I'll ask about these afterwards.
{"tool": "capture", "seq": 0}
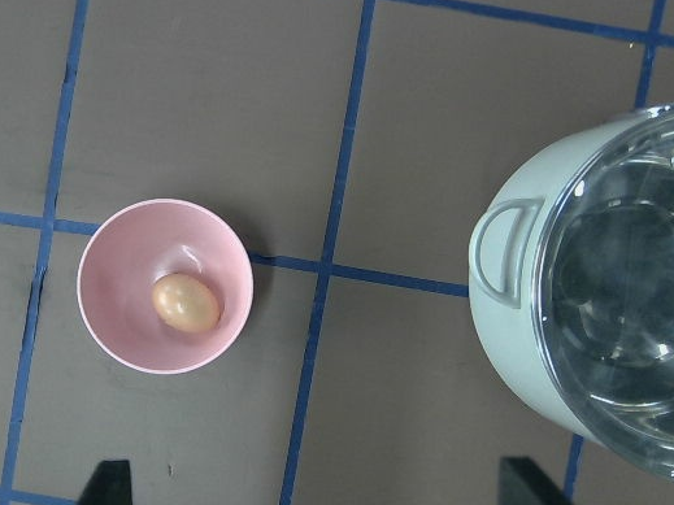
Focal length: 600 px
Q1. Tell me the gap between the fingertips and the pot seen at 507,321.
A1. 12.0 in.

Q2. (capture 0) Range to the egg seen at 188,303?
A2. 18.8 in.

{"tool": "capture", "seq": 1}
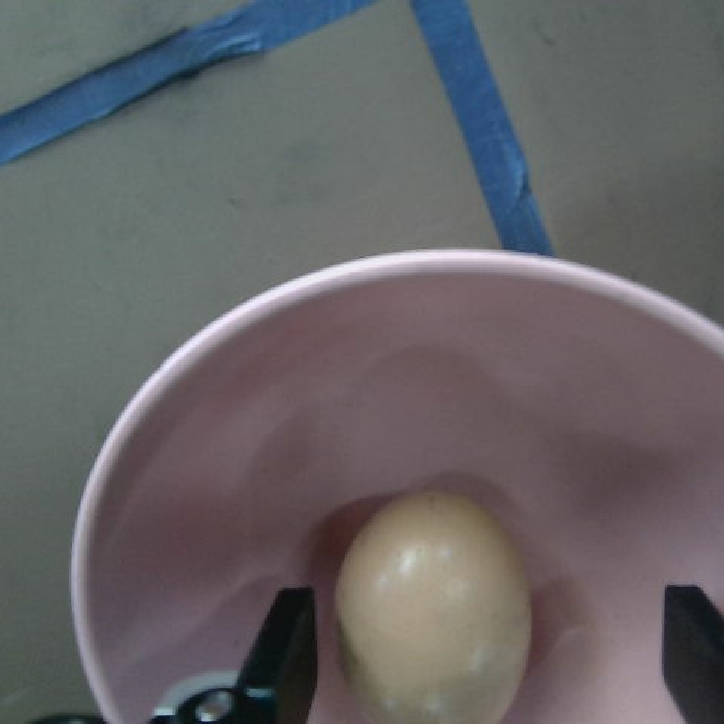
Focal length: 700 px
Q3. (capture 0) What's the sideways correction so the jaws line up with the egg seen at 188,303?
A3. Left by 2.9 in.

